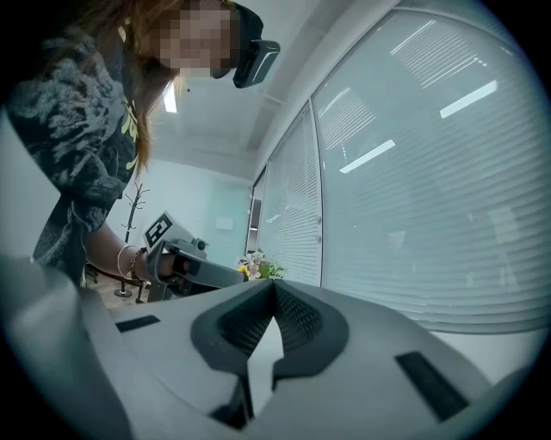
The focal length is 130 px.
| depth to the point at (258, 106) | 197.2 centimetres |
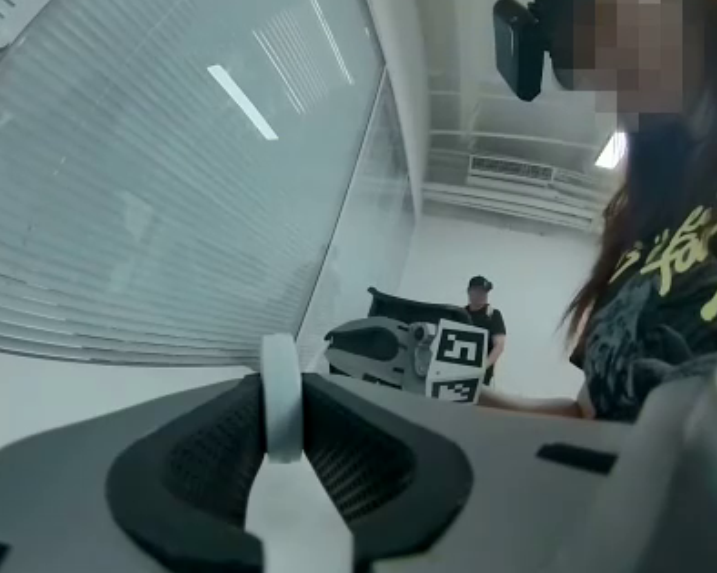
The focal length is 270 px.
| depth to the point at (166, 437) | 6.1 centimetres |
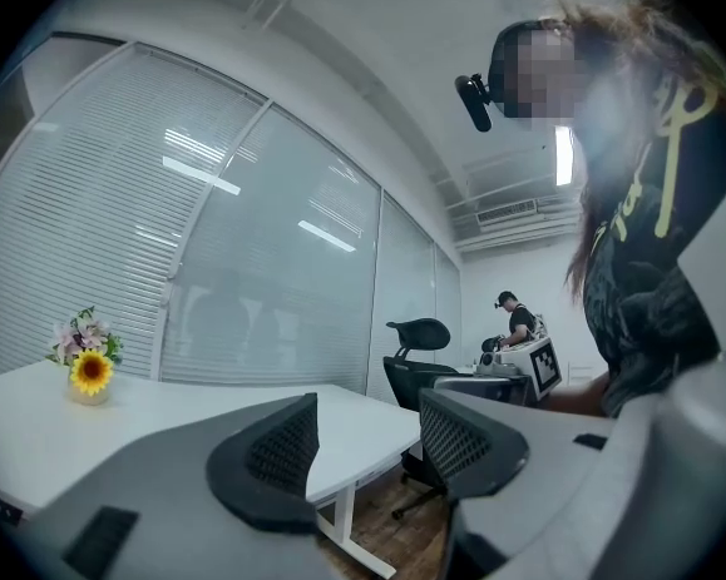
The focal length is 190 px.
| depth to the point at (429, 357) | 186.4 centimetres |
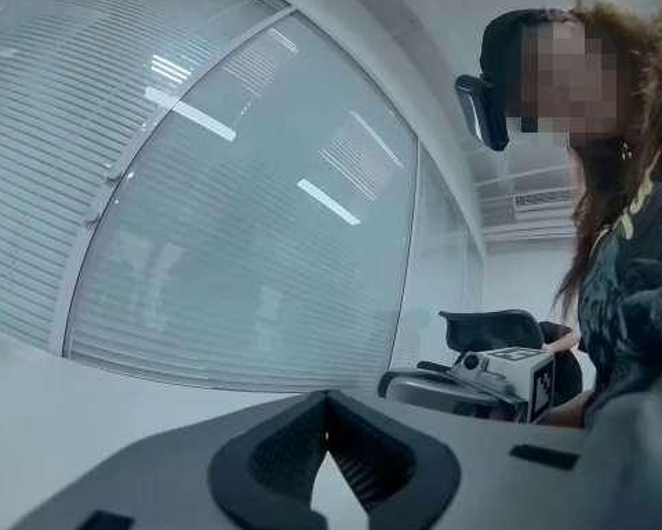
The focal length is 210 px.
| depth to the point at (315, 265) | 65.5 centimetres |
